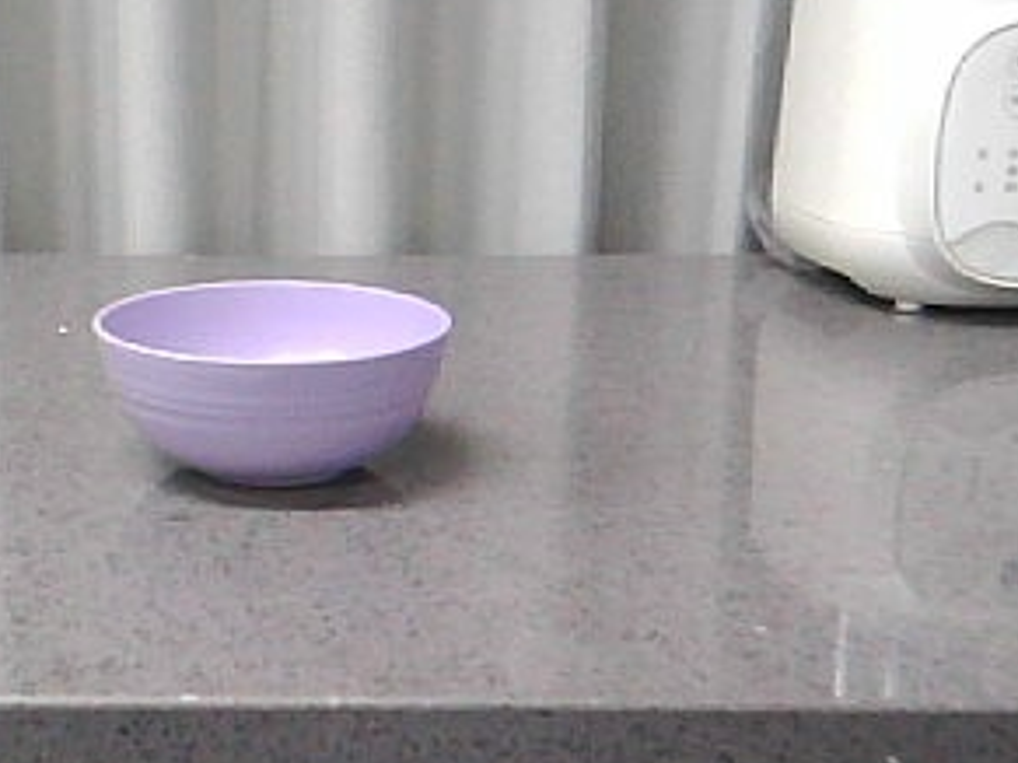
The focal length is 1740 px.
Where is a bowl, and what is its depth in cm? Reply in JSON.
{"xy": [257, 379], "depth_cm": 58.3}
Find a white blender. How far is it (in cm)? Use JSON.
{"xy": [1009, 82], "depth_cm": 82.6}
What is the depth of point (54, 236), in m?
1.10
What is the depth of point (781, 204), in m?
0.98
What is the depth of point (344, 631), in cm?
51.0
